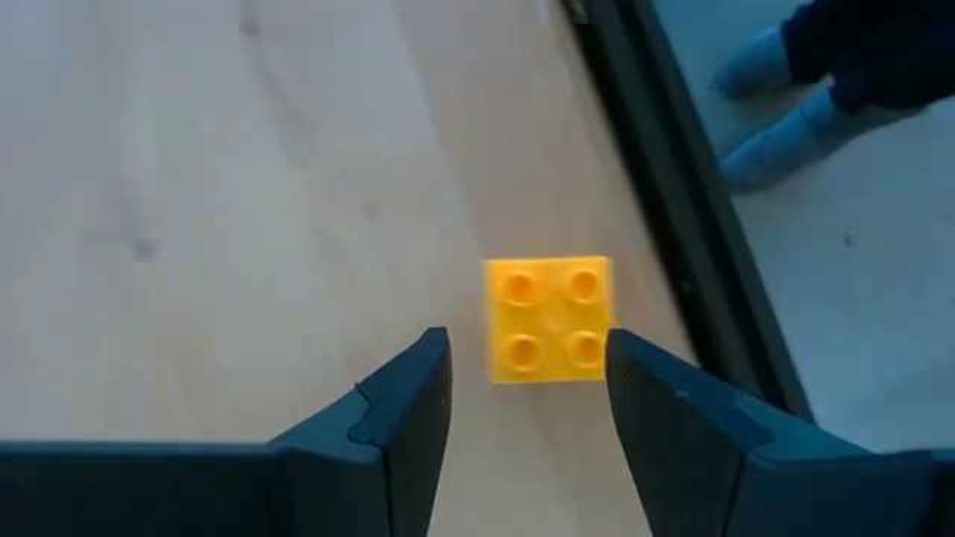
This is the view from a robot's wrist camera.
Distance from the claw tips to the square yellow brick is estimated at 24 mm.
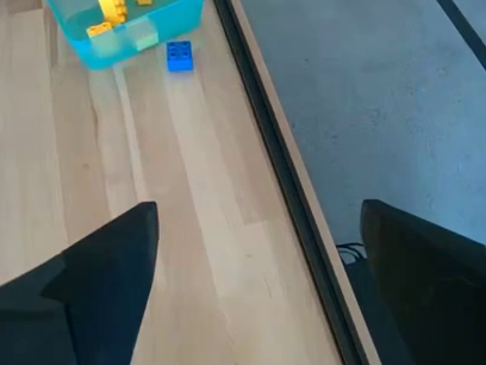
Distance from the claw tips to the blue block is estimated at 423 mm.
